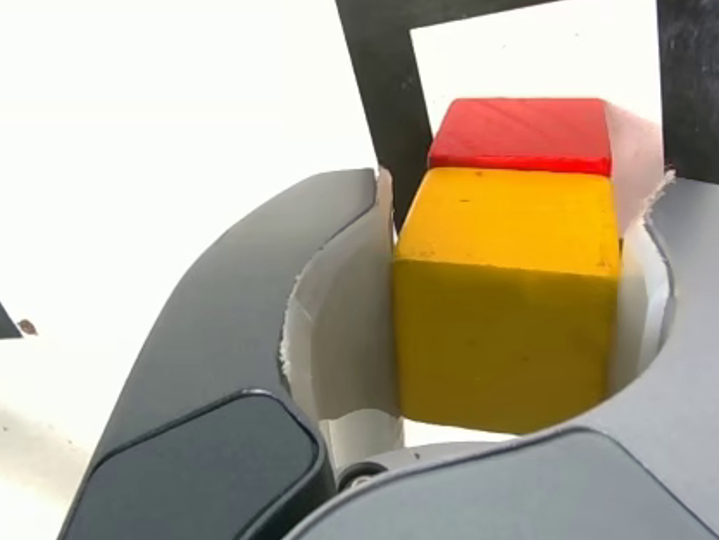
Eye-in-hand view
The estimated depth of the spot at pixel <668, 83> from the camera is 16.6 cm.
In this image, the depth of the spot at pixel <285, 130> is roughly 20.2 cm.
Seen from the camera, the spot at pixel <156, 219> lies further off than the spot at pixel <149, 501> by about 16.5 cm.
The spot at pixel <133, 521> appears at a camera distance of 6.6 cm.
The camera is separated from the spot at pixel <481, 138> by 14.7 cm.
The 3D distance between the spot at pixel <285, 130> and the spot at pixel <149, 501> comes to 14.9 cm.
